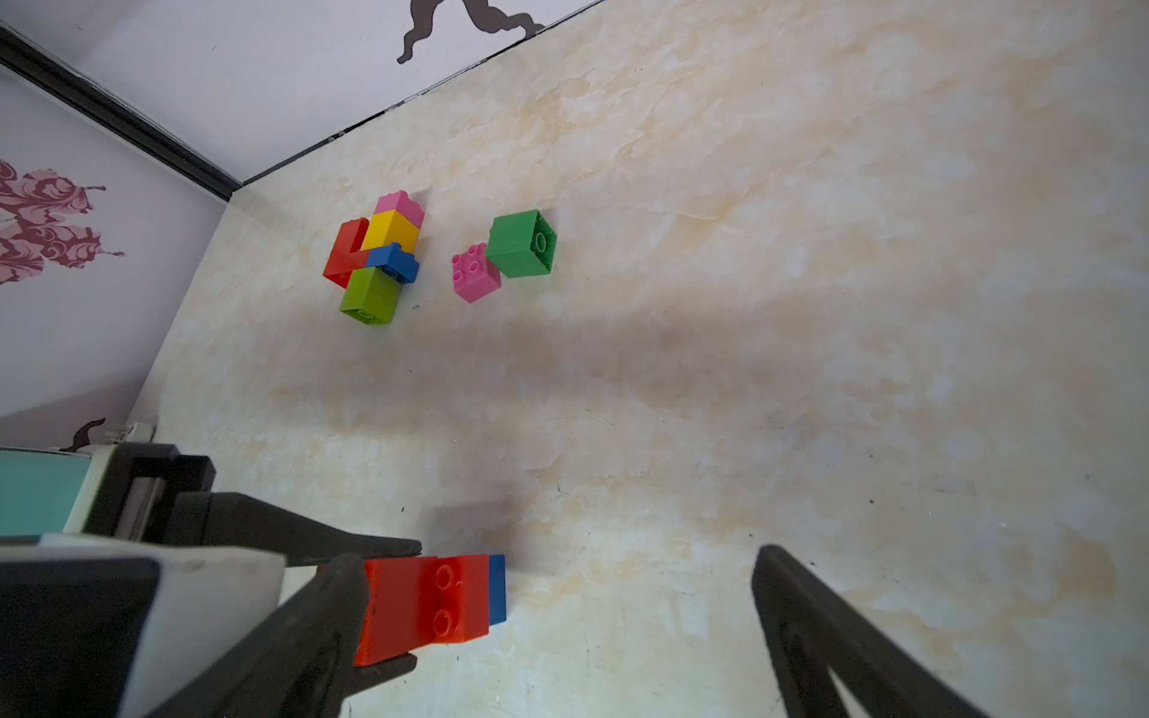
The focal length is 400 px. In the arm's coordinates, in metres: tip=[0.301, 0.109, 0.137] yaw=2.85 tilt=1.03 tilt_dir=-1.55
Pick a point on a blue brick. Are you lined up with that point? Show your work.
Blue brick: pixel (495, 587)
Going straight down, the gripper lands at: (681, 577)
Gap right in the image ~ -0.094 m
Gap up in the image ~ -0.005 m
Image right, in the arm's axes = (cos(yaw), sin(yaw)) = (cos(2.85), sin(2.85)) = (-0.958, 0.287)
Image up, in the arm's axes = (-sin(yaw), cos(yaw)) = (-0.287, -0.958)
Move = gap right * image right + gap up * image up = -0.094 * (-0.958, 0.287) + (-0.005) * (-0.287, -0.958) = (0.091, -0.022) m
New position = tip + move = (0.301, 0.109) + (0.091, -0.022) = (0.392, 0.087) m
Length of the move = sqrt(0.091**2 + (-0.022)**2) = 0.094 m
Lined up (within 0.02 m)? 0.094 >= 0.02, so no
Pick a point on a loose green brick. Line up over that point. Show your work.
Loose green brick: pixel (522, 243)
Going straight down, the gripper lands at: (681, 577)
Gap right in the image ~ -0.077 m
Gap up in the image ~ 0.192 m
Image right, in the arm's axes = (cos(yaw), sin(yaw)) = (cos(2.85), sin(2.85)) = (-0.958, 0.287)
Image up, in the arm's axes = (-sin(yaw), cos(yaw)) = (-0.287, -0.958)
Move = gap right * image right + gap up * image up = -0.077 * (-0.958, 0.287) + 0.192 * (-0.287, -0.958) = (0.019, -0.206) m
New position = tip + move = (0.301, 0.109) + (0.019, -0.206) = (0.320, -0.097) m
Length of the move = sqrt(0.019**2 + (-0.206)**2) = 0.207 m
Already lined up (within 0.02 m)? 0.207 >= 0.02, so no
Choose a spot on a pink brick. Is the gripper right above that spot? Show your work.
Pink brick: pixel (477, 276)
Going straight down, the gripper lands at: (681, 577)
Gap right in the image ~ -0.125 m
Gap up in the image ~ 0.189 m
Image right, in the arm's axes = (cos(yaw), sin(yaw)) = (cos(2.85), sin(2.85)) = (-0.958, 0.287)
Image up, in the arm's axes = (-sin(yaw), cos(yaw)) = (-0.287, -0.958)
Move = gap right * image right + gap up * image up = -0.125 * (-0.958, 0.287) + 0.189 * (-0.287, -0.958) = (0.066, -0.217) m
New position = tip + move = (0.301, 0.109) + (0.066, -0.217) = (0.367, -0.108) m
Length of the move = sqrt(0.066**2 + (-0.217)**2) = 0.227 m
Lined up (within 0.02 m)? 0.227 >= 0.02, so no
